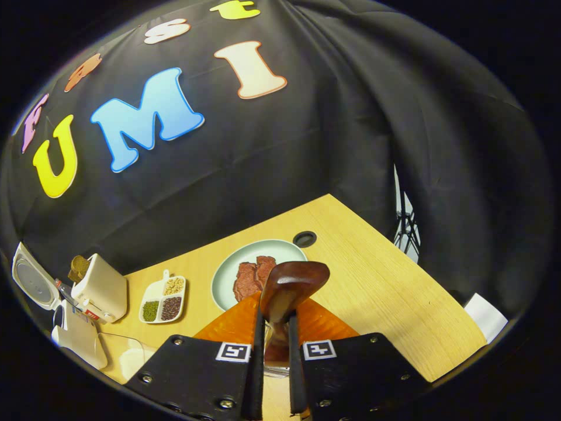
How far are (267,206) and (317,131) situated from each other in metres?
0.325

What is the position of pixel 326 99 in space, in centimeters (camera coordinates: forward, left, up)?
(50.0, -15.2, 41.0)

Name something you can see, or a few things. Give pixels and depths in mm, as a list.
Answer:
- wooden spoon [292,283]: 75 mm

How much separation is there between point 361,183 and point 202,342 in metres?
0.657

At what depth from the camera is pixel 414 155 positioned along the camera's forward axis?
0.429 metres

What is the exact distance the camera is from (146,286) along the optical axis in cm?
40.1

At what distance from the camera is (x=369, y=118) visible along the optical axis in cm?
49.0

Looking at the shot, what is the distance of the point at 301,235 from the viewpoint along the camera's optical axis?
428 mm

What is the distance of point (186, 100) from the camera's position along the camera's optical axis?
415mm

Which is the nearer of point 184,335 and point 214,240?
point 184,335

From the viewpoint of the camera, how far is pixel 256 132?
20.32 inches

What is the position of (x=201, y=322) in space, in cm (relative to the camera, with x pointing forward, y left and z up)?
(27.6, 14.8, -24.1)

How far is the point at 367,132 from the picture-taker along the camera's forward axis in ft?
1.698

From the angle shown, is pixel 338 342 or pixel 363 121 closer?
pixel 338 342

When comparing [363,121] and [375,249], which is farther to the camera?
[363,121]

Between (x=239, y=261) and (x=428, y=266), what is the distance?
0.711 meters

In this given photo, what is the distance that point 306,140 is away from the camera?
1.827 feet

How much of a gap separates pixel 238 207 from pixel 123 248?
0.489m
